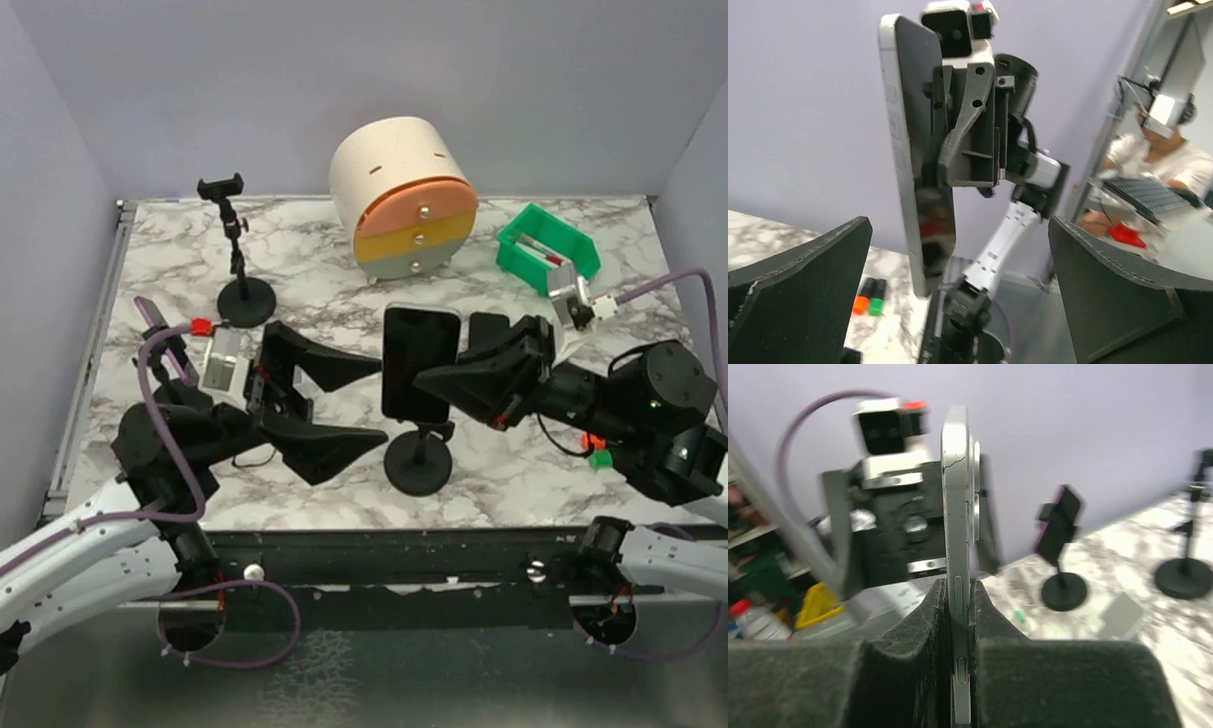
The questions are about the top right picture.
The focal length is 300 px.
1. Distance, the surface at (x=884, y=123) to the phone @ (x=913, y=159)? I need it in cm.
65.6
2. In this image, which is closer: the surface at (x=1058, y=306) or the phone @ (x=913, y=159)?
phone @ (x=913, y=159)
3. The surface at (x=882, y=115): less than 200 cm from camera? Yes or no?
Yes.
4. Camera-to-surface at (x=944, y=305) range? I need it in cm.
54.2
5. What is the direct line distance between the surface at (x=1091, y=206) and the surface at (x=909, y=305)? I need it in cm.
52.3
6. Check the photo: how much farther is the surface at (x=738, y=193) than the surface at (x=909, y=305)? I need it in cm.
15.2
